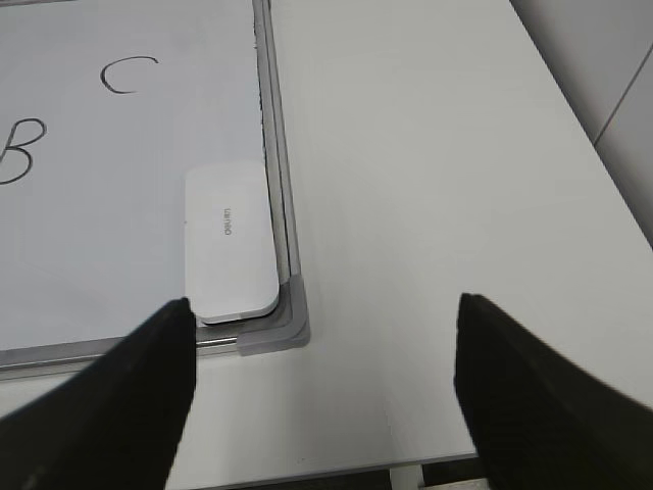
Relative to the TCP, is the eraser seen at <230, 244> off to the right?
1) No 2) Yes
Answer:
1
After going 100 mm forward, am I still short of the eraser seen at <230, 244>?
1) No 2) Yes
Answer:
2
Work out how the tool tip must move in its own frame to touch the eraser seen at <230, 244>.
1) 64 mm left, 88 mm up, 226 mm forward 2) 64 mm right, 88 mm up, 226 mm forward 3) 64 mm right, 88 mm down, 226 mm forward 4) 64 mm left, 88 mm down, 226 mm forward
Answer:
4
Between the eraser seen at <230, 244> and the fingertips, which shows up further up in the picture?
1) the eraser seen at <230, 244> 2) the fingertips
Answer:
1
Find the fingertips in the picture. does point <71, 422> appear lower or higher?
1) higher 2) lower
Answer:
2
